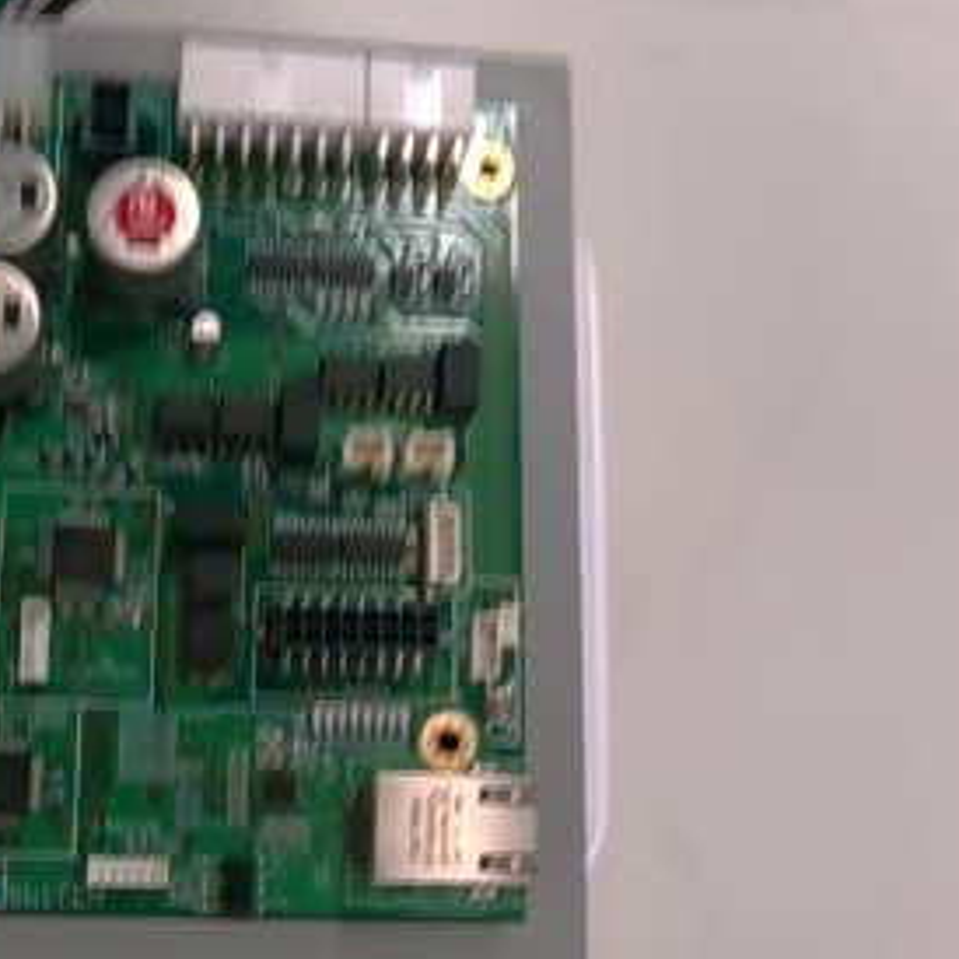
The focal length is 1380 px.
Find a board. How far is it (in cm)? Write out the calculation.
Location: (264, 579)
Endpoints: (19, 113), (19, 911)
Size in pixels = 911 − 113 = 798 px
Physical size ≈ 13.1 cm
Depth = focal length × physical size ÷ size in pixels = 1380 × 13.1 ÷ 798 = 22.7 cm
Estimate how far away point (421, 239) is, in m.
0.24
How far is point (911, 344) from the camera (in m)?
0.42
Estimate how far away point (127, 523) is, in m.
0.22
